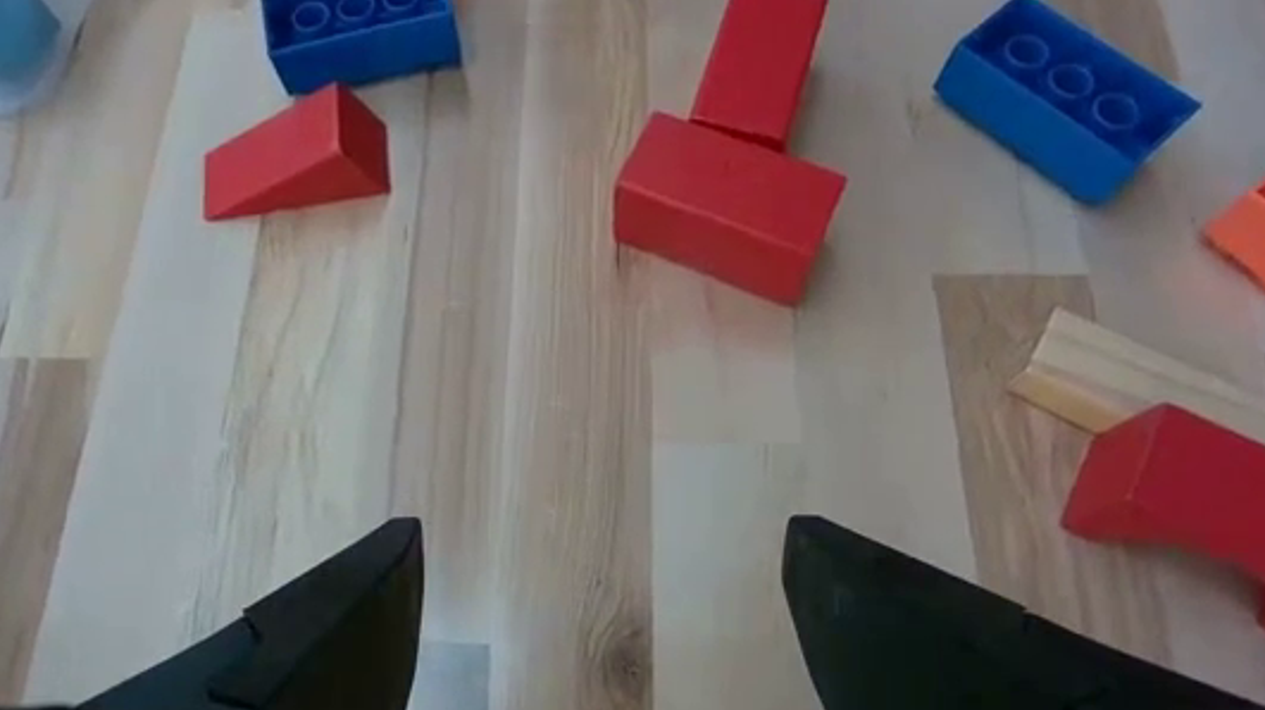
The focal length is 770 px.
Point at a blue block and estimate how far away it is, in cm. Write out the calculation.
Pixel: (1077, 108)
Opposite edges: (972, 32), (1146, 157)
Size in the image = √((1146 - 972)² + (157 - 32)²) = 214 px
Actual size ≈ 6.3 cm
Depth = focal length · actual size / size in the image = 770 · 6.3 / 214 = 22.7 cm
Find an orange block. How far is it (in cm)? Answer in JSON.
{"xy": [1247, 232], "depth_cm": 22.1}
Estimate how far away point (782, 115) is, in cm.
22.6
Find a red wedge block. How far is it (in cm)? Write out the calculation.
Pixel: (770, 29)
Opposite edges: (715, 44), (806, 72)
Size in the image = √((806 - 715)² + (72 - 44)²) = 95 px
Actual size ≈ 2.9 cm
Depth = focal length · actual size / size in the image = 770 · 2.9 / 95 = 23.5 cm
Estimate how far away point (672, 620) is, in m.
0.21
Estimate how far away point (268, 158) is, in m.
0.26
